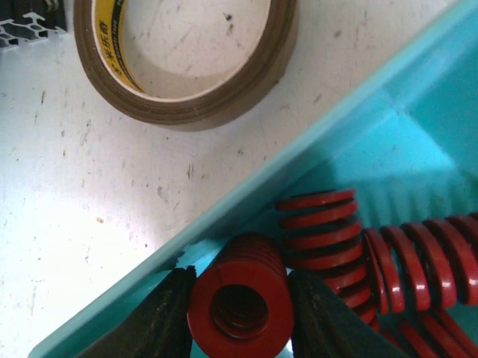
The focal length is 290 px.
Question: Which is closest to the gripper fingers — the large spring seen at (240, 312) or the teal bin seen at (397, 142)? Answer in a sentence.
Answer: From the fingertips, the nearer of the large spring seen at (240, 312) and the teal bin is the large spring.

